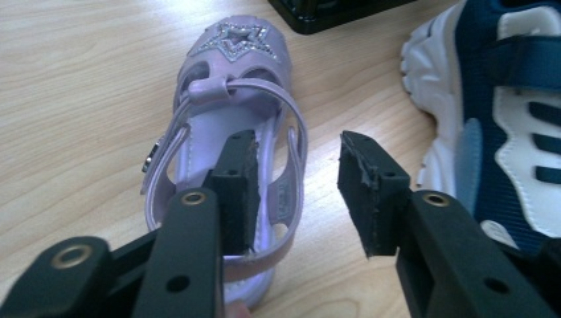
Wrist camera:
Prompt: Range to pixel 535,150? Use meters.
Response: approx. 0.120 meters

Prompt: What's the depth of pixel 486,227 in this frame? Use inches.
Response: approx. 5.0 inches

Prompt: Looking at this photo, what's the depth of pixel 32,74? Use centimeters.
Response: approx. 19.4 centimeters

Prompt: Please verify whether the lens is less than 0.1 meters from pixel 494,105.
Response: no

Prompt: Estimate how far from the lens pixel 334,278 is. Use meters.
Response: approx. 0.148 meters

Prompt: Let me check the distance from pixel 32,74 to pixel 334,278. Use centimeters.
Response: approx. 23.5 centimeters

